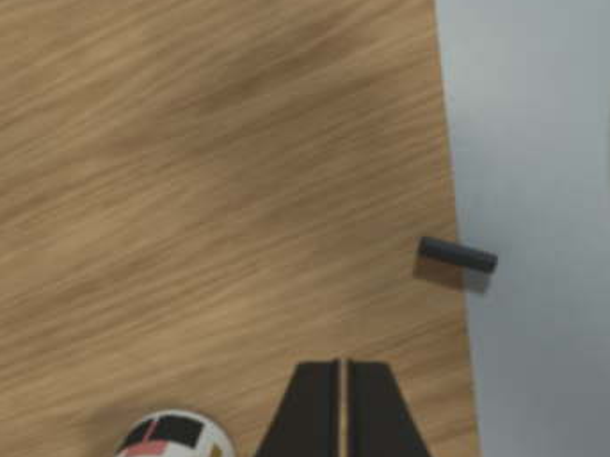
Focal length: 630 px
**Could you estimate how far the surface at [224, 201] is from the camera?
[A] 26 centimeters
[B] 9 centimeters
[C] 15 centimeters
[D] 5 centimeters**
[A]

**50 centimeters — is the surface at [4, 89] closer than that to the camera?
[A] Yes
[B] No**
[A]

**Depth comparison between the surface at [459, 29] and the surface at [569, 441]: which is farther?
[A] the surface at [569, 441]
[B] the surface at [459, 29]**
[A]

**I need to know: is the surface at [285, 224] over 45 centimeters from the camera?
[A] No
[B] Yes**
[A]

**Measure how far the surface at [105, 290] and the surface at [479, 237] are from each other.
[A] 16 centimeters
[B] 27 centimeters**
[A]

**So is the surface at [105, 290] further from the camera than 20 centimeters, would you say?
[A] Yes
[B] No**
[A]

